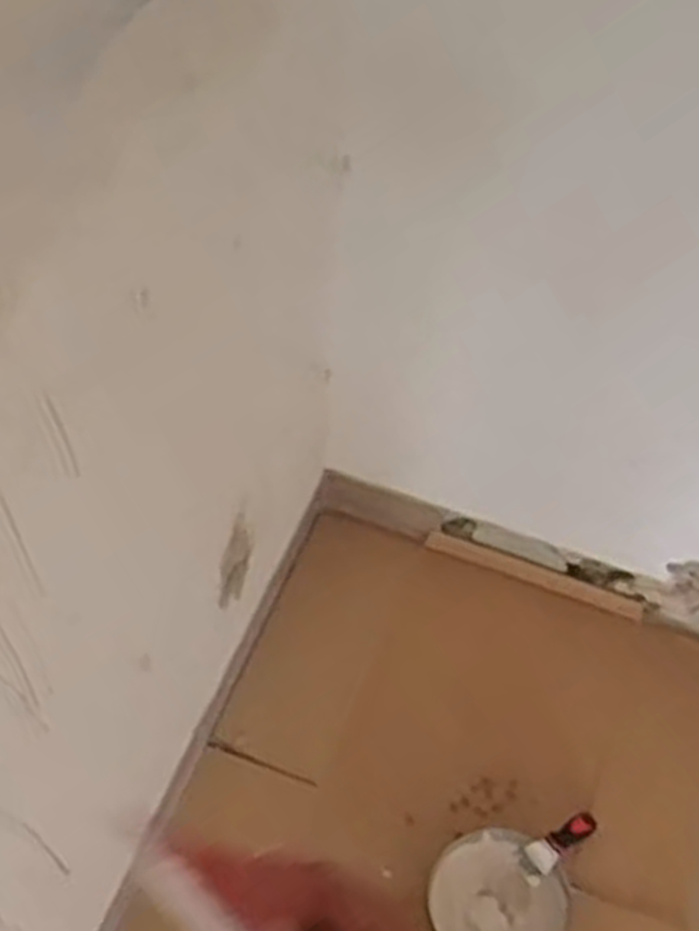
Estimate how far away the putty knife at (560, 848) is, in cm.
154.7
